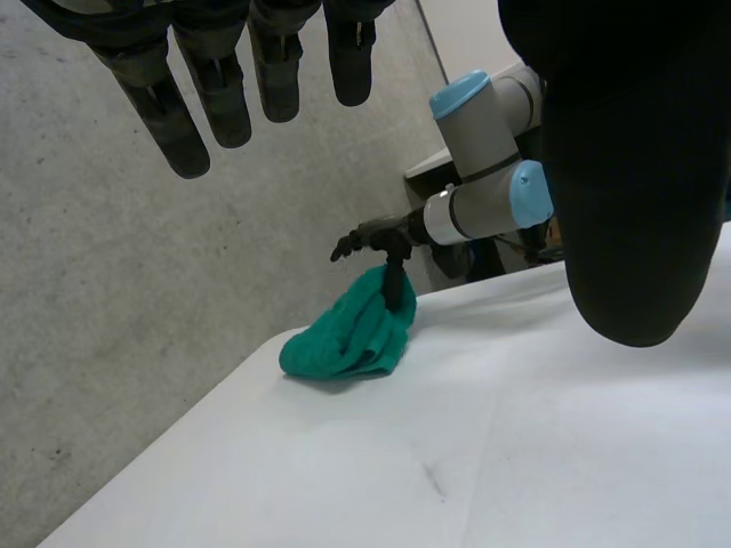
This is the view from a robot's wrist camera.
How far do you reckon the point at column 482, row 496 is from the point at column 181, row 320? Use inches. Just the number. 24.4
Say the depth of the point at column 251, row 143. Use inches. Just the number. 41.0
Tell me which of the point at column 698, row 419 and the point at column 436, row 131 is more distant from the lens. point at column 436, row 131
